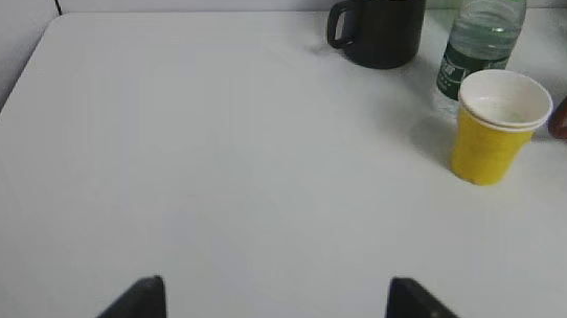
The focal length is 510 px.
> The yellow cup, length end to end?
Looks like 3.8 inches.
